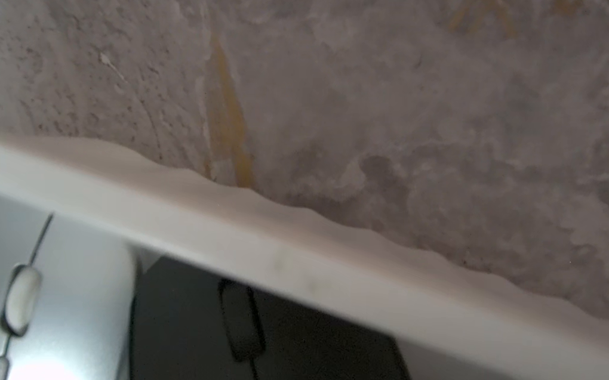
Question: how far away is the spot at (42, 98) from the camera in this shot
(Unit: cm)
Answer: 11cm

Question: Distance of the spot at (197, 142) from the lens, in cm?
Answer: 11cm

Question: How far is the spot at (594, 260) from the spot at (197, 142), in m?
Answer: 0.11m

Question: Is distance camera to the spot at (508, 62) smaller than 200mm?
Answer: yes

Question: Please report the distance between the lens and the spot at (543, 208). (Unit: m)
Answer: 0.10m

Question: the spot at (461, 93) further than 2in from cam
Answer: yes

